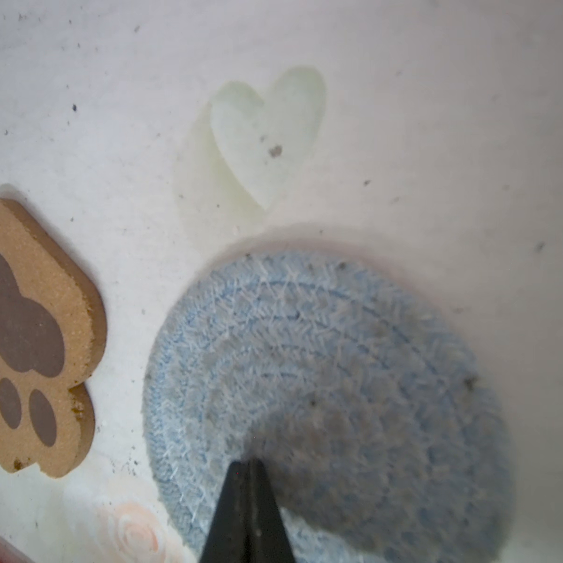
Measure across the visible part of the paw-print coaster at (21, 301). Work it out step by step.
Physical size ≈ 12.4 cm
Edges: (4, 467), (34, 220)
Size in pixels = √((34 − 4)² + (467 − 220)²) = 249 px
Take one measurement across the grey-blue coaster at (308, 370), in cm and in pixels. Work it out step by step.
Physical size ≈ 10.3 cm
Edges: (143, 407), (498, 407)
Size in pixels = 498 − 143 = 355 px
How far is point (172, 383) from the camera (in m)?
0.11
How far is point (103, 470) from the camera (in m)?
0.14
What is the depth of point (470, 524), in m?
0.07
